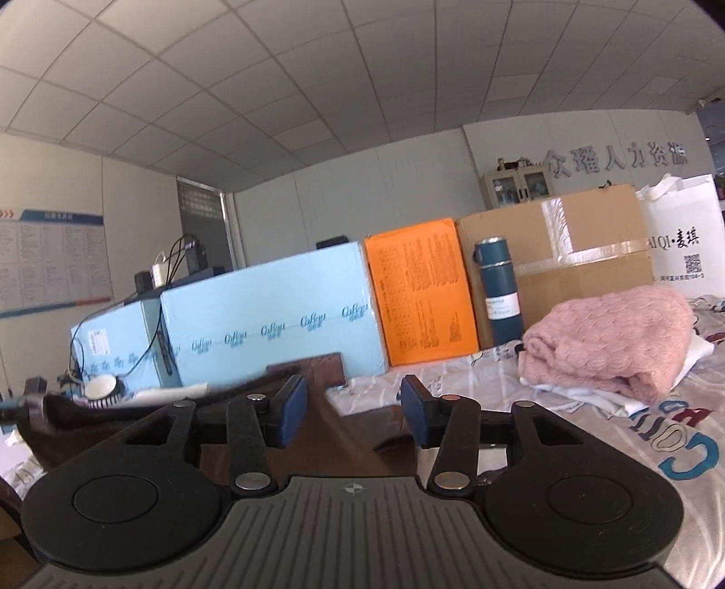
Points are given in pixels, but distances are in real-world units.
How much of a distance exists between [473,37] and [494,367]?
2765 mm

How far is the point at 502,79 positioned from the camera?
8.646 feet

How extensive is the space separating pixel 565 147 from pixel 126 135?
495.2 centimetres

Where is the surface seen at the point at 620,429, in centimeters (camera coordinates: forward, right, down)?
(22.6, 25.3, 12.0)

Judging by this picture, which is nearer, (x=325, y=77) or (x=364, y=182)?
(x=325, y=77)

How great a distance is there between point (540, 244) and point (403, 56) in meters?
2.49

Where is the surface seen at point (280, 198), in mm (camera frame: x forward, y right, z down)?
(4437, -957, -1424)

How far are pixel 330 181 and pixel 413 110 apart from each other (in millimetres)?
1484

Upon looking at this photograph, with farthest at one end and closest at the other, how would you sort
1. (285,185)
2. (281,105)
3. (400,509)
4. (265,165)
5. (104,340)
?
1. (285,185)
2. (265,165)
3. (281,105)
4. (104,340)
5. (400,509)

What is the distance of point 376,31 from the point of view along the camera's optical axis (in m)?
1.83

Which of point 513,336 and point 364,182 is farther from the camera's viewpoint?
point 364,182

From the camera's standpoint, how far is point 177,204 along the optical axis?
343.9 centimetres

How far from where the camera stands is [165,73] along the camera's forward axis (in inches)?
66.72

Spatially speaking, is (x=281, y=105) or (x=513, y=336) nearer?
(x=513, y=336)

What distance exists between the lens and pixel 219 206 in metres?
4.35

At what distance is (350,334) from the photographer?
2.239 ft

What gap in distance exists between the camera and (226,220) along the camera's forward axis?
4.45 metres

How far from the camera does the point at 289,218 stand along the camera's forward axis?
442.6cm

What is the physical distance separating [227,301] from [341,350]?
263 millimetres

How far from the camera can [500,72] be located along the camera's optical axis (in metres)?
2.50

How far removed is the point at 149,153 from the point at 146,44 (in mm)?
1565

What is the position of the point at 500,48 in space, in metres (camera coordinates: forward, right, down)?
(2.088, 1.293, -2.184)

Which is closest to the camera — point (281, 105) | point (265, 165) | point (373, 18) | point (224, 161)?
point (373, 18)
